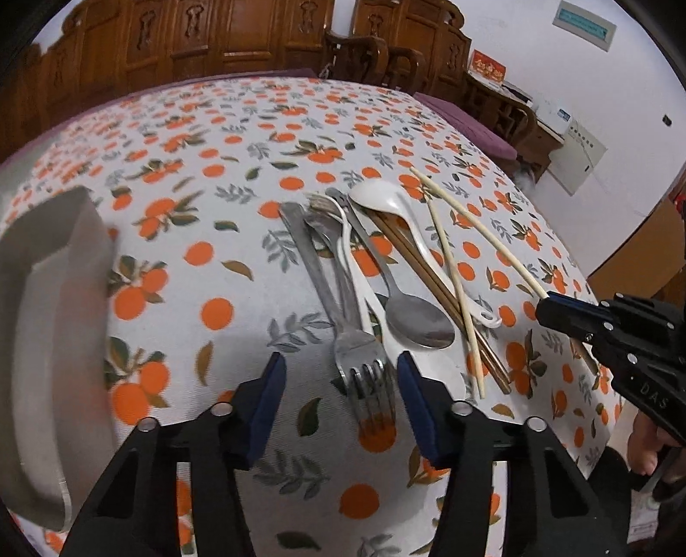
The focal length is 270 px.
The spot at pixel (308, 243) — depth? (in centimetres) 18.8 cm.
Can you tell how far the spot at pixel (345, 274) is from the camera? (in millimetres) 179 mm.
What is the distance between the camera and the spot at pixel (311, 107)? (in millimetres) 353 mm.
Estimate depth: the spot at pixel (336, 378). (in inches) 5.4 in.
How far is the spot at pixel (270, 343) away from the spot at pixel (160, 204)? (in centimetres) 15.6 cm.
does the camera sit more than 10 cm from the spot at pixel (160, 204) Yes.
